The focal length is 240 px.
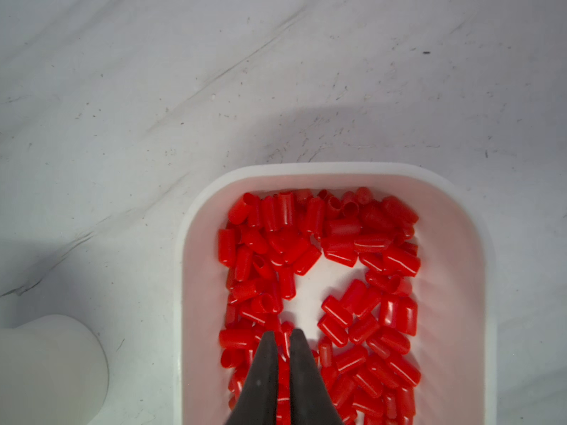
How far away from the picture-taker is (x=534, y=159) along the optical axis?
0.17m

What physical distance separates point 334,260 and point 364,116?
0.344ft

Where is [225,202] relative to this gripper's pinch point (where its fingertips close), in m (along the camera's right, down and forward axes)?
(-0.036, -0.055, 0.053)

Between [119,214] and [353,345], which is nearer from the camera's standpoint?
[353,345]

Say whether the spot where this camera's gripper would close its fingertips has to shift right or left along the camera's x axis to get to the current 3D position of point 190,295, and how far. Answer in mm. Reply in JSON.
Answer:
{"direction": "left", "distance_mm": 53}

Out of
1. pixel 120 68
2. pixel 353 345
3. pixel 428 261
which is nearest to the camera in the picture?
pixel 428 261

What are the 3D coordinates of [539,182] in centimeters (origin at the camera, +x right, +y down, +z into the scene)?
(18.2, -2.0, 17.2)

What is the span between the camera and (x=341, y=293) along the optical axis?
184mm

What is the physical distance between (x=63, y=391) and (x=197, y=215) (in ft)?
0.55

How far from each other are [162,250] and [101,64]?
0.16 m

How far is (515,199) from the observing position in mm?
174

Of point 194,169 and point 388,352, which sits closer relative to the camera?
point 388,352

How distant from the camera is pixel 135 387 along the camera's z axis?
210mm

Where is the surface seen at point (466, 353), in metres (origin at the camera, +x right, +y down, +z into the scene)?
(0.097, 0.069, 0.129)

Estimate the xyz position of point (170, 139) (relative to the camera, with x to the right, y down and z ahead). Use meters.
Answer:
(-0.097, -0.058, 0.201)

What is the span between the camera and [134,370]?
210 millimetres

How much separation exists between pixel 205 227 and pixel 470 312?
15.1 cm

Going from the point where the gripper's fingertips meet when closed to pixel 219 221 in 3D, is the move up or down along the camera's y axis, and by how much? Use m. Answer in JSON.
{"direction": "up", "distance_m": 0.043}

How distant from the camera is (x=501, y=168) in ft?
0.57

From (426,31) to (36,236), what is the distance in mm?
369

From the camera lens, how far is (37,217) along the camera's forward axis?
21.6cm

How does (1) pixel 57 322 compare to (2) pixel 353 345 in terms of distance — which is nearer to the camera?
(2) pixel 353 345

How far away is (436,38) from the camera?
177mm

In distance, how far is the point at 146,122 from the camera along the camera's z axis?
0.20 metres

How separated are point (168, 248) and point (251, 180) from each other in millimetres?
115

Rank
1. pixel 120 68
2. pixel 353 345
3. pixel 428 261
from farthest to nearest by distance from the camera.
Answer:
pixel 120 68
pixel 353 345
pixel 428 261

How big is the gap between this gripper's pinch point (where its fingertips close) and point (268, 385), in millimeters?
29
